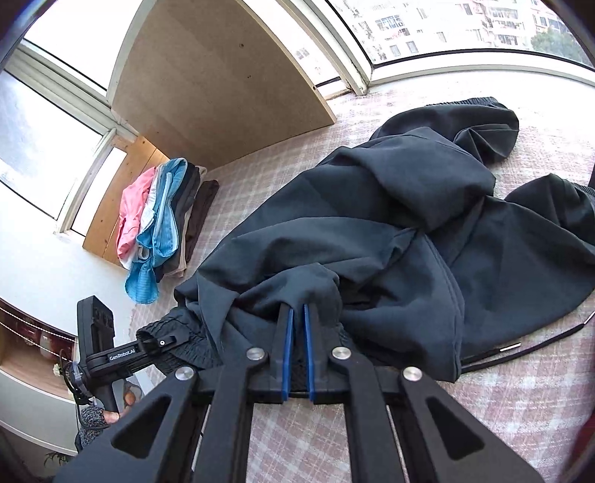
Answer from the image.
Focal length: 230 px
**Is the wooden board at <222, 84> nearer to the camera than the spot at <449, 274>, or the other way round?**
The spot at <449, 274>

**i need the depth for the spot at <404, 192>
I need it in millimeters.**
163 millimeters

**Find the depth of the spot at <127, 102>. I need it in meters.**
0.424 meters

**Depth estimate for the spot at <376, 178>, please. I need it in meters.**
0.180 meters

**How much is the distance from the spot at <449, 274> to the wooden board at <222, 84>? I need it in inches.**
17.8 inches

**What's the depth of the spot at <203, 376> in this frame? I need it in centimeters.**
6.8 centimeters

